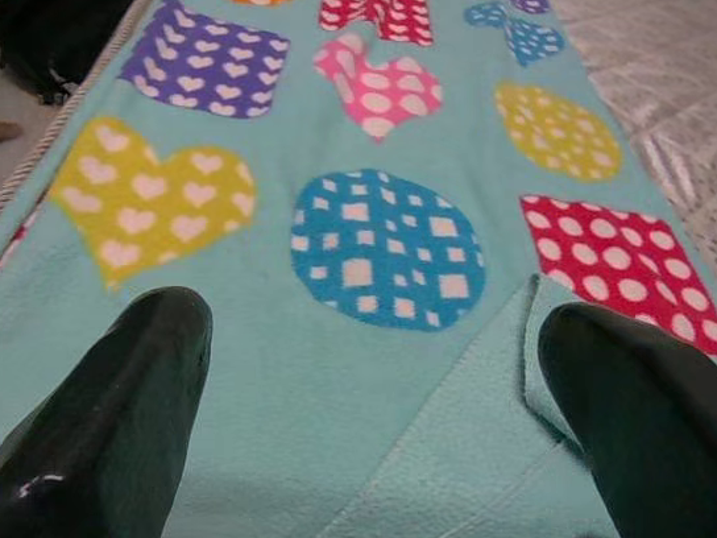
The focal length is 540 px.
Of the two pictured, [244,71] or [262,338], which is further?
[244,71]

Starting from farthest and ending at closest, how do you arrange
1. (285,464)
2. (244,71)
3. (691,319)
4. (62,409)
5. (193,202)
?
(244,71) > (691,319) > (193,202) > (285,464) > (62,409)

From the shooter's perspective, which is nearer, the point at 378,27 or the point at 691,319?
the point at 691,319

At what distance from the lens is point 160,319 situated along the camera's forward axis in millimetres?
82

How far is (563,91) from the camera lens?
56.6cm

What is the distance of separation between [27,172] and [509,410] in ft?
1.017

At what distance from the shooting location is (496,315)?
32.4cm

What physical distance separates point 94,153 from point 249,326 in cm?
15.4

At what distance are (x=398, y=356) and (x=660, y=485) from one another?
0.727 feet

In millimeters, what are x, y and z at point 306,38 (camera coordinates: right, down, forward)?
(-48, -213, 500)

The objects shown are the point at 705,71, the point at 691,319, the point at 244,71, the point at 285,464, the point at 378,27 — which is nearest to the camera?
the point at 285,464

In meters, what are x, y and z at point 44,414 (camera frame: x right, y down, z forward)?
(-0.037, 0.017, 0.061)

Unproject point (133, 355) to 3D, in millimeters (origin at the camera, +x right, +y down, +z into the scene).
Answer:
(-30, 12, 71)

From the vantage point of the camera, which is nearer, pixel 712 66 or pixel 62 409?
pixel 62 409

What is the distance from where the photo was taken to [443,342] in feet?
0.990

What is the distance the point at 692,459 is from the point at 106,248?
0.288 m

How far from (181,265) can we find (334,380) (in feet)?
0.351

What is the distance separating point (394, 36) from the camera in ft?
1.805

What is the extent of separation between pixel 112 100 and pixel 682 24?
34.42 inches

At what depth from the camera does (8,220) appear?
284 mm

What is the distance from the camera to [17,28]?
934mm

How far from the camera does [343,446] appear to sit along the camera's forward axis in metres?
0.248

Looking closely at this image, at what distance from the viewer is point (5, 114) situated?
917 millimetres
